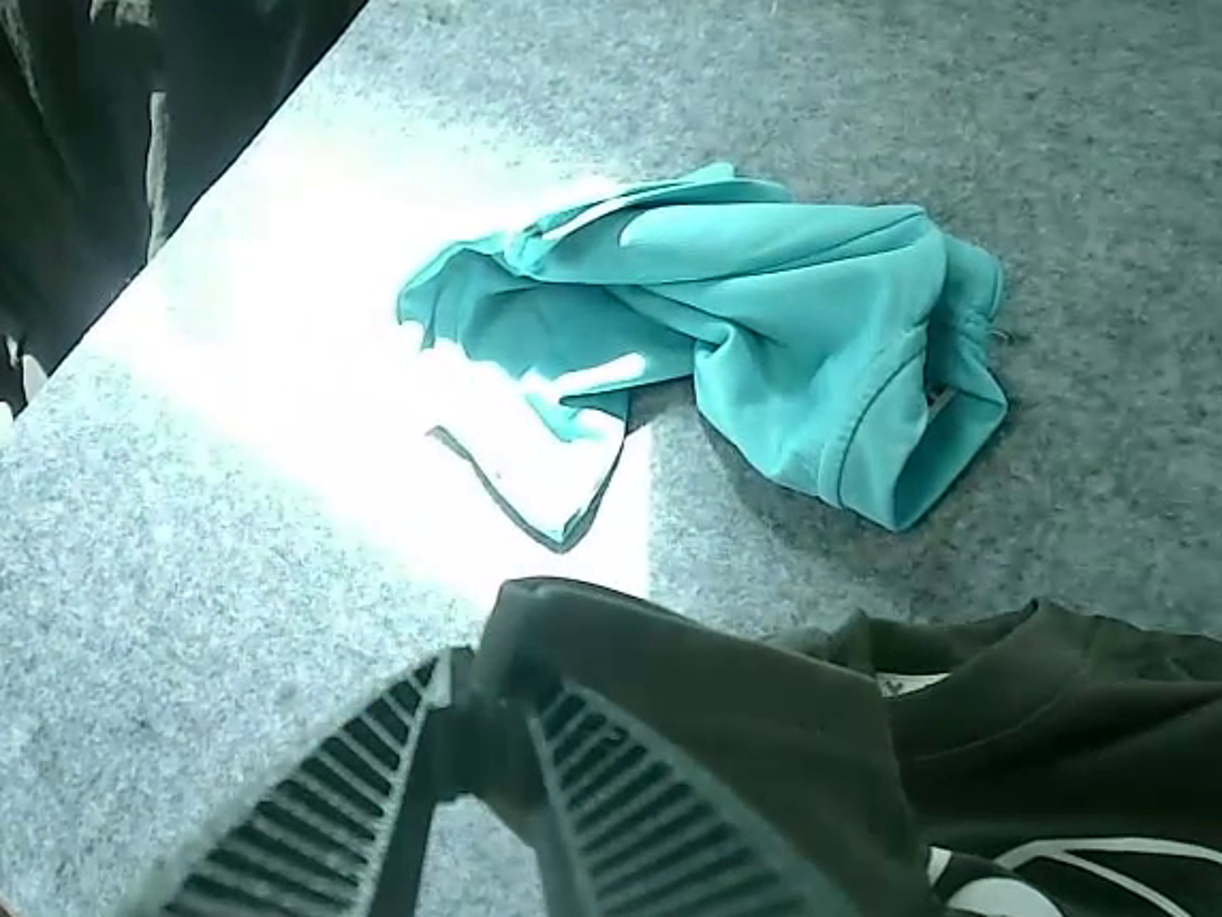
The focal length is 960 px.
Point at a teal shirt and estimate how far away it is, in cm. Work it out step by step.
Location: (829, 330)
Endpoints: (460, 360), (987, 340)
Size in the image = sqrt((987 - 460)^2 + (360 - 340)^2) = 527 px
True size ≈ 18.5 cm
Depth = focal length * true size / size in the image = 960 * 18.5 / 527 = 33.7 cm
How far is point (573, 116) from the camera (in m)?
0.432
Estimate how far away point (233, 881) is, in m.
0.089
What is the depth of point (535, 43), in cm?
45.6
